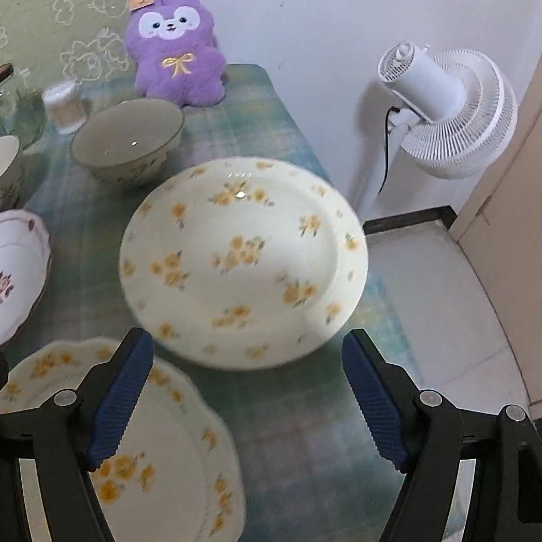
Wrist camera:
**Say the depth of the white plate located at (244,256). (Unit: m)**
Depth: 0.284 meters.

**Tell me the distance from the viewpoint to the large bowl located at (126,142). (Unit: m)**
The depth is 0.338 meters.

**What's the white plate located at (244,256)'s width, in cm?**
About 20.2 centimeters across.

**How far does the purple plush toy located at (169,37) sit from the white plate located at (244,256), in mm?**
The distance is about 331 millimeters.

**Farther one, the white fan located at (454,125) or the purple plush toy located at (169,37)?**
The white fan lies farther out.

